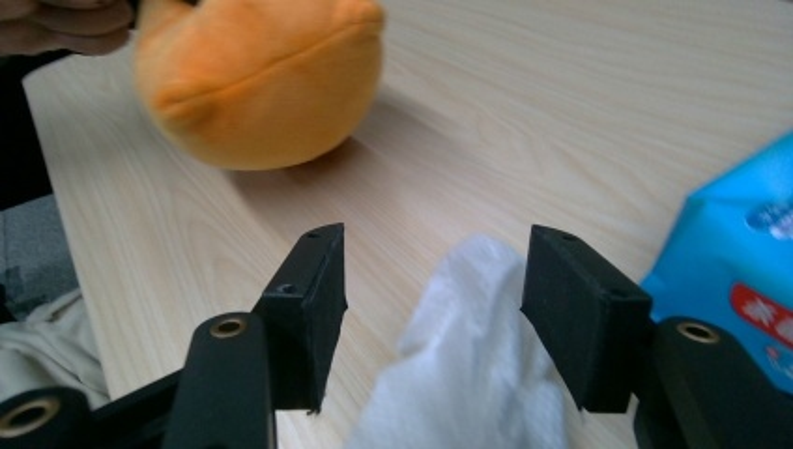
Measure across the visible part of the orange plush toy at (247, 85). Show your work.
Actual size ≈ 11.4 cm
Edges: (137, 85), (376, 85)
Size in pixels = 376 - 137 = 239 px
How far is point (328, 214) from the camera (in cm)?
23.2
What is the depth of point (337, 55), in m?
0.184
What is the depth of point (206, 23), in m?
0.179
